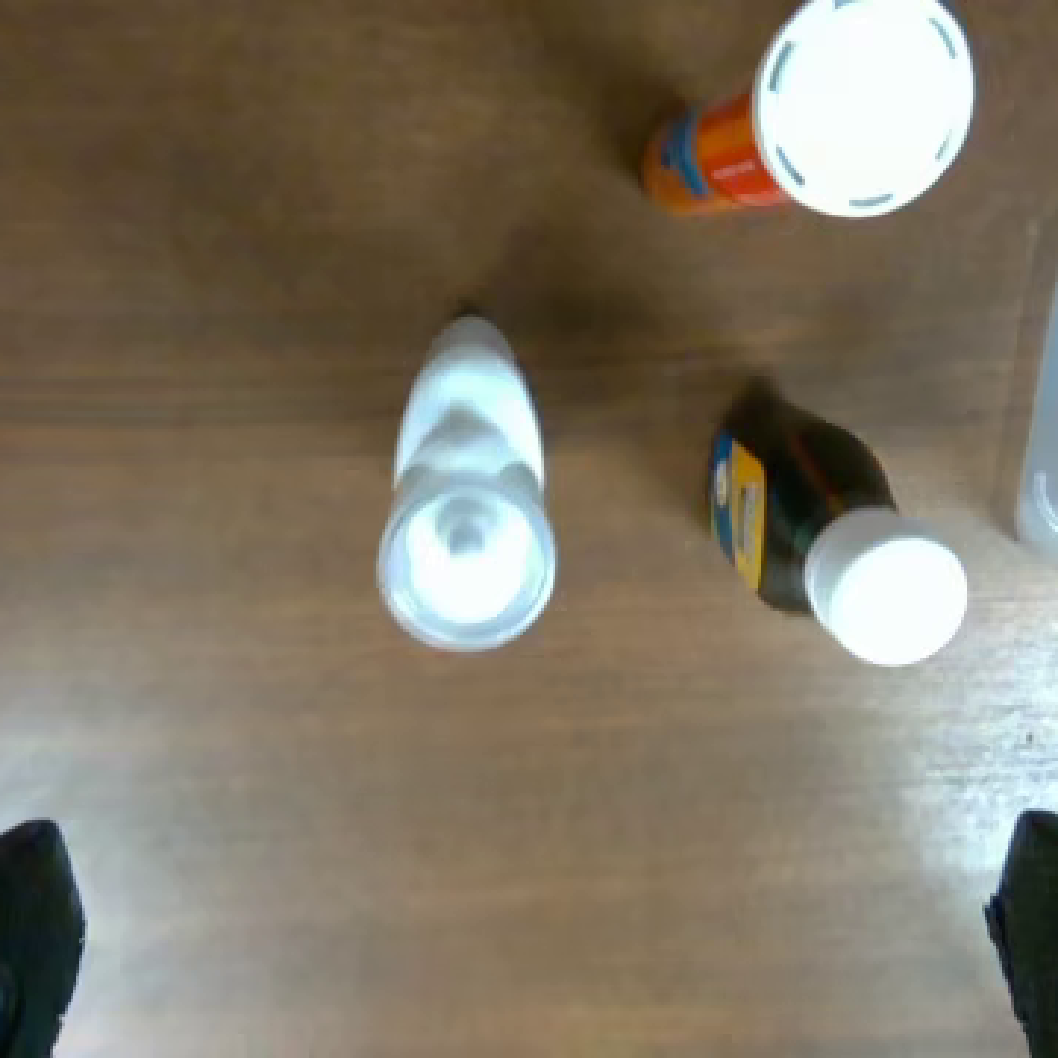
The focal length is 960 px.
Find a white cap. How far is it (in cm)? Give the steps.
Pixel: (868, 72)
Opposite edges: (756, 108), (971, 108)
Span in pixels = 971 - 756 = 215 px
Physical span ≈ 3.4 cm
Depth = focal length * physical span / span in pixels = 960 * 3.4 / 215 = 15.2 cm
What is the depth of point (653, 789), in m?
0.337
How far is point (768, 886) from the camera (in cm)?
35.2
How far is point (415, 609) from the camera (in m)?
0.163
